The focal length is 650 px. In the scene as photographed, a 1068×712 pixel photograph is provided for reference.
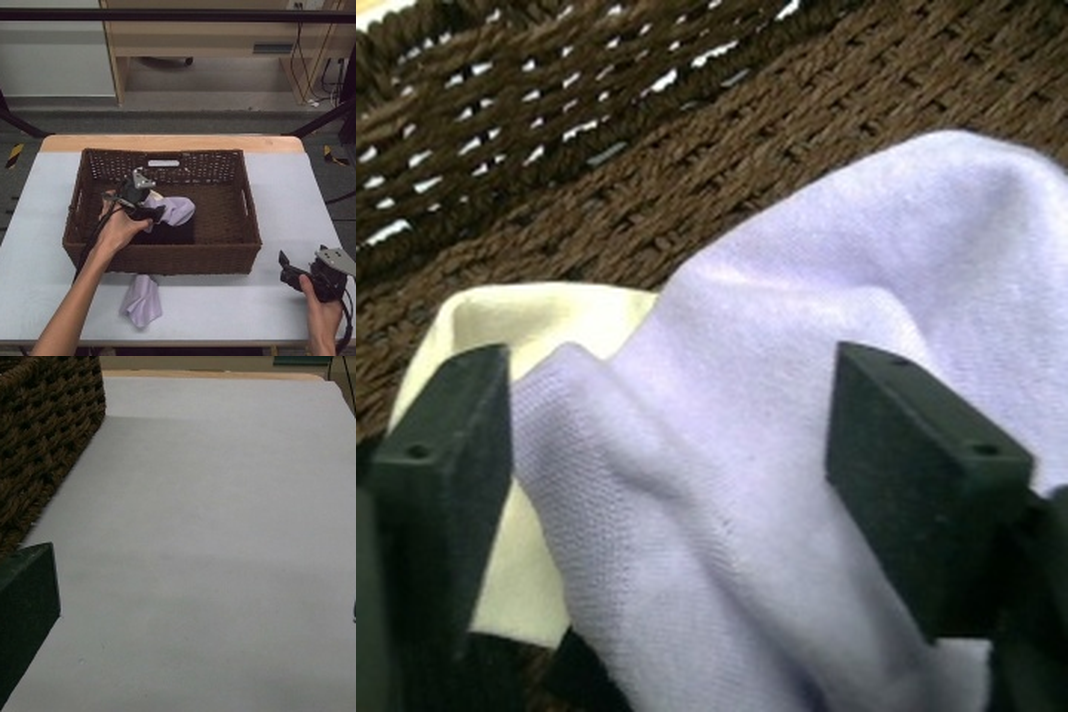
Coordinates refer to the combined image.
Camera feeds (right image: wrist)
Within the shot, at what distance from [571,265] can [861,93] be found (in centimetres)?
11.0

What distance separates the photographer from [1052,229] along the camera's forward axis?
123 mm

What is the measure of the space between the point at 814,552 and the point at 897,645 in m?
0.016

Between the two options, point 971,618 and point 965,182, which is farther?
point 965,182

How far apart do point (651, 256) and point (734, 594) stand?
96 mm

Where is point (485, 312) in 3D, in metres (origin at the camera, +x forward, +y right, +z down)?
(0.126, -0.046, -0.009)

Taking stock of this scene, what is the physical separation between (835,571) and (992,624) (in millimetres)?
23

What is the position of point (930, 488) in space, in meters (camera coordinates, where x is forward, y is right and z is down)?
(0.077, 0.024, 0.015)

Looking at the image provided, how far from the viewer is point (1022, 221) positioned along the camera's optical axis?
0.125 m

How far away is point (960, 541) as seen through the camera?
0.242ft

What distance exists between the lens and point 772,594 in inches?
4.29

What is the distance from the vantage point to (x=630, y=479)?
10.5 cm

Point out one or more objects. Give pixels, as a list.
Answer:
- lilac sock (805,446)

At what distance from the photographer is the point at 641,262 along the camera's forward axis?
0.576ft

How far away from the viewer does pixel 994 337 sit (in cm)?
11.0

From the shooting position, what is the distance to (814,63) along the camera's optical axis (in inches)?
8.55

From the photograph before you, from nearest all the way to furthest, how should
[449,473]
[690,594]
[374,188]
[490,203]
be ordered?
[449,473] → [690,594] → [374,188] → [490,203]

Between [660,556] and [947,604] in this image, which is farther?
[660,556]
